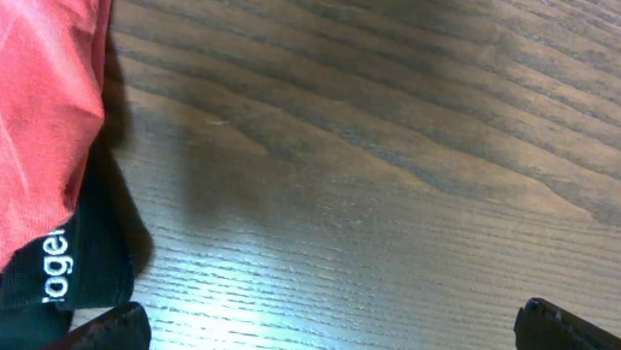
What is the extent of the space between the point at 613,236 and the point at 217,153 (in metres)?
0.20

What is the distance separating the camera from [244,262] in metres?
0.17

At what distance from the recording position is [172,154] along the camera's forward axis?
166mm

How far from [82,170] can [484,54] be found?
17.2 cm

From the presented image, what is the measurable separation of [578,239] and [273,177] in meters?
0.15

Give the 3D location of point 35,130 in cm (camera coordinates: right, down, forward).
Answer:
(-8.9, -1.4, 13.2)

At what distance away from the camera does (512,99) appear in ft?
0.58

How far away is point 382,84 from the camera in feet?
0.57

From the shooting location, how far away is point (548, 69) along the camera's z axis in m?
0.18

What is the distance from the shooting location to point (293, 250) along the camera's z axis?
172 mm

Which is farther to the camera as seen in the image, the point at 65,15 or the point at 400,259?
the point at 400,259

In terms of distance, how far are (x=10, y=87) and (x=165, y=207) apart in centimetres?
6.6

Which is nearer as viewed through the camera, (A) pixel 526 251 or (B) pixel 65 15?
(B) pixel 65 15

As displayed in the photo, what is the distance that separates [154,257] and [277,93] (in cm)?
8.7

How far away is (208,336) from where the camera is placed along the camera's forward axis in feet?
0.56

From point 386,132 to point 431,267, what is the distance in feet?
0.22

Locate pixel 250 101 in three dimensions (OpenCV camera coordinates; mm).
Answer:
(-25, -31, 168)

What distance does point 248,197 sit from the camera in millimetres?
170

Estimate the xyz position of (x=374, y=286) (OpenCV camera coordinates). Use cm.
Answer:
(3.0, 5.1, 17.6)

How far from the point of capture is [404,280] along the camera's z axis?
0.581ft
